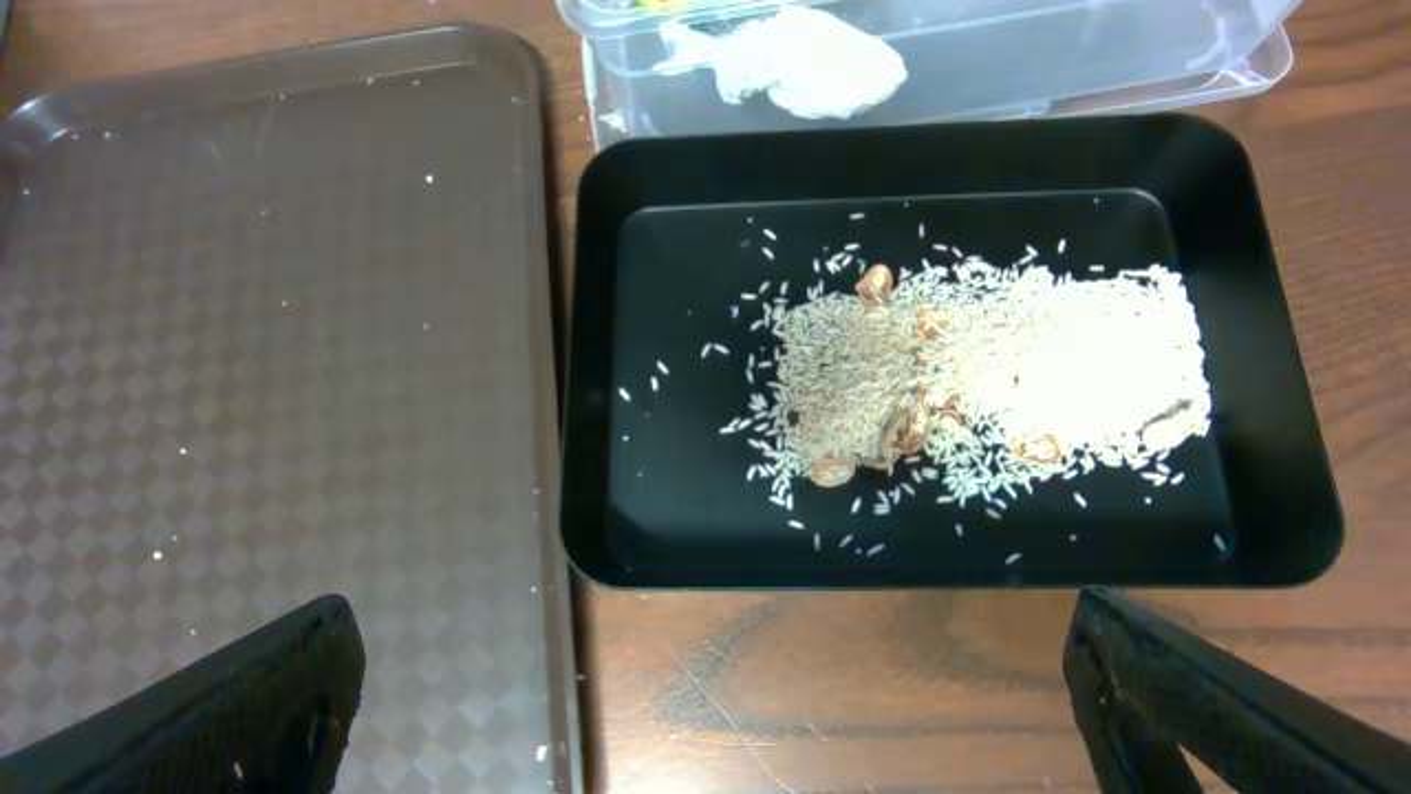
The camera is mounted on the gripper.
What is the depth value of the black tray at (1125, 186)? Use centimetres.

32.1

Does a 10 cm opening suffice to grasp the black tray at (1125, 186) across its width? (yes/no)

no

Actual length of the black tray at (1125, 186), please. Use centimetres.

27.5

